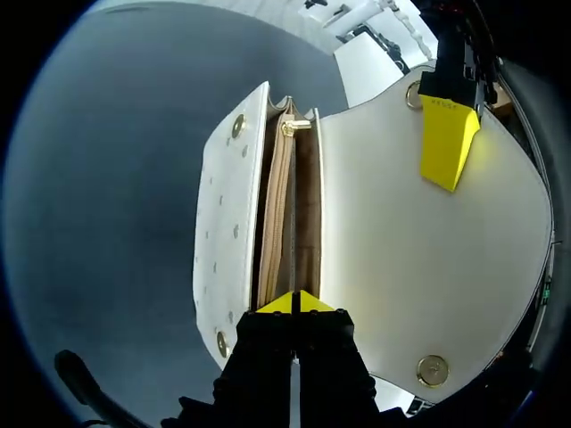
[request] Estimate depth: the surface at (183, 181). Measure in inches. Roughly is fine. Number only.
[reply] 7
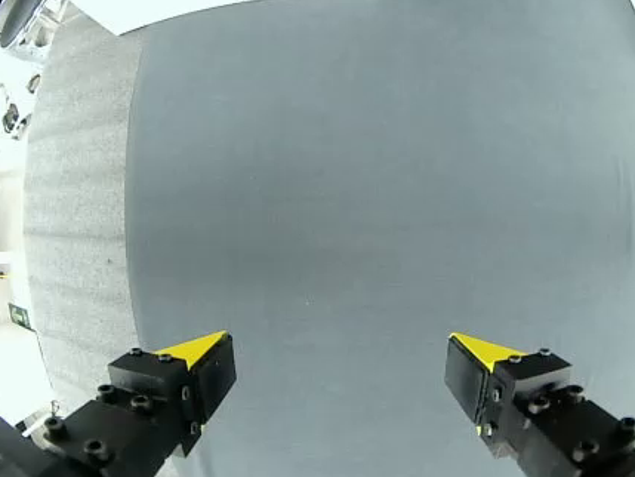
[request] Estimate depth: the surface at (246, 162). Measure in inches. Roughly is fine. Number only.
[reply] 12
